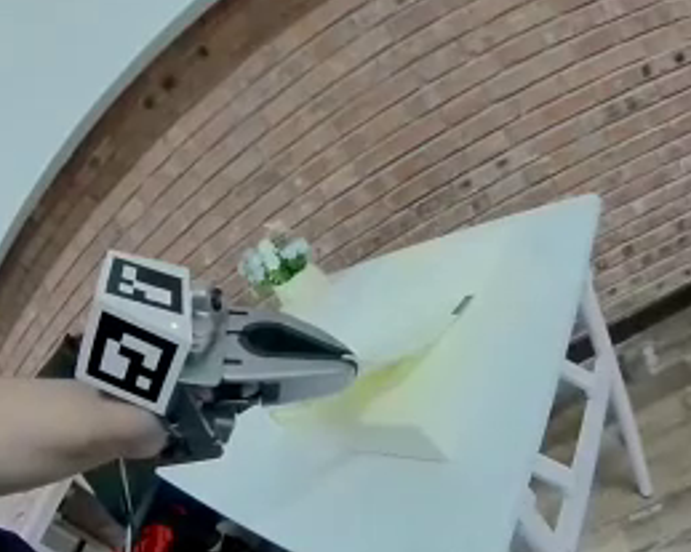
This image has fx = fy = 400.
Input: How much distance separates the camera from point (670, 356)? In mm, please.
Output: 983 mm
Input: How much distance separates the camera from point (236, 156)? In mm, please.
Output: 1106 mm
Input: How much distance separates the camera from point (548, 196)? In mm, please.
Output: 1031 mm
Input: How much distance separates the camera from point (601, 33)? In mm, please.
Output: 844 mm
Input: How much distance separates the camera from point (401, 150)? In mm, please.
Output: 1048 mm
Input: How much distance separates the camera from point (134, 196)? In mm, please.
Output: 1183 mm
